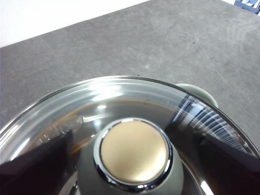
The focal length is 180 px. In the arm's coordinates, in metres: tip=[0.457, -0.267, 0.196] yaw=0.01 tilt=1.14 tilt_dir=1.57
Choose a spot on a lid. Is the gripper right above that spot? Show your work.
Lid: pixel (122, 122)
Where the gripper would land: (132, 134)
Offset right in the picture ≈ -0.007 m
Offset up in the picture ≈ -0.001 m
Picture right, in the arm's axes = (cos(yaw), sin(yaw)) = (cos(0.01), sin(0.01)) = (1.000, 0.010)
Picture up, in the arm's axes = (-sin(yaw), cos(yaw)) = (-0.010, 1.000)
Move = offset right * picture right + offset up * picture up = -0.007 * (1.000, 0.010) + (-0.001) * (-0.010, 1.000) = (-0.007, -0.001) m
Target = tip + move = (0.457, -0.267) + (-0.007, -0.001) = (0.450, -0.268) m
Distance to move = sqrt((-0.007)^2 + (-0.001)^2) = 0.007 m
Lined up (within 0.02 m)? 0.007 < 0.02, so yes
